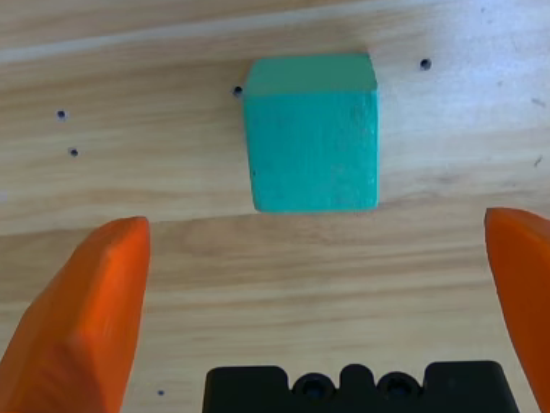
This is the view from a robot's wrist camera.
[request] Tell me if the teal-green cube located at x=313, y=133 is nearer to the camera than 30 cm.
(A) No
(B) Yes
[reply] B
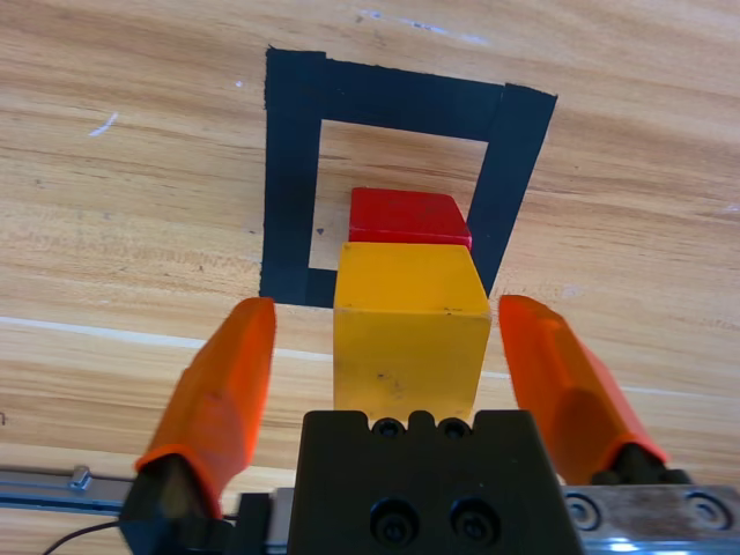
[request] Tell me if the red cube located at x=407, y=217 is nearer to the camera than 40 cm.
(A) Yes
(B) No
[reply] A
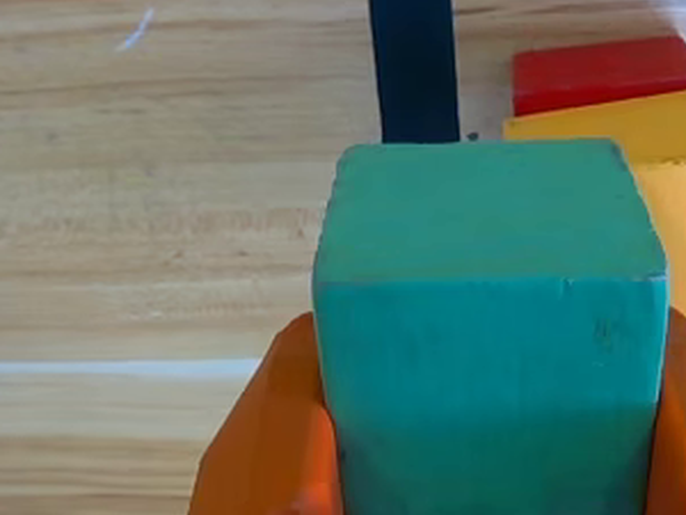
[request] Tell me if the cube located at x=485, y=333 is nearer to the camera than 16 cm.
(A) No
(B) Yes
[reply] B
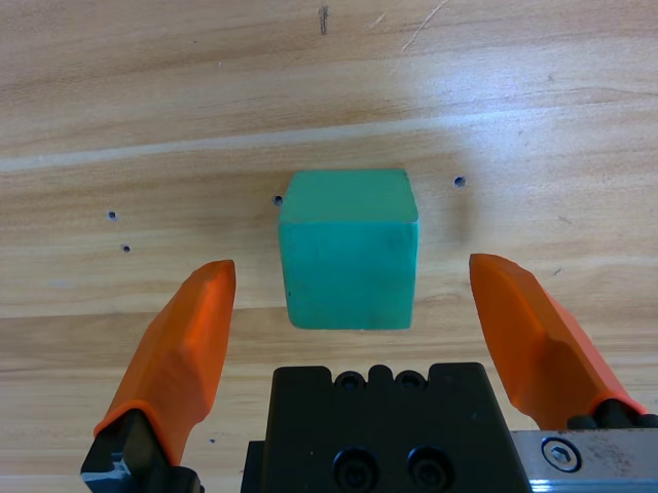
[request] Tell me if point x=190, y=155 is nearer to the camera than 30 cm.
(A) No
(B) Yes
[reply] B
